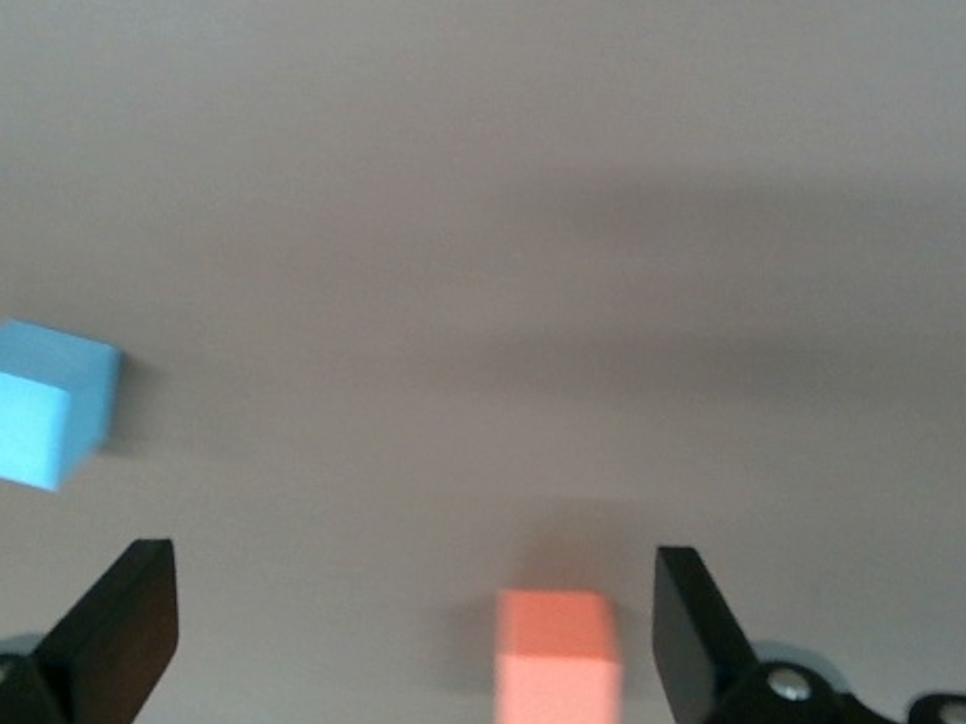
(1) Suppose the orange block at <557, 687> is pushed on its left side, camera view. Does it slide toward the blue block at <30, 389>?
Solution: no
(2) From the wrist camera's view, which side of the orange block at <557, 687> faces toward the gripper: left or right?
Solution: left
(3) If you faced the camera, which of your ears, right or left, would be farther from the blue block at <30, 389>?
Solution: left
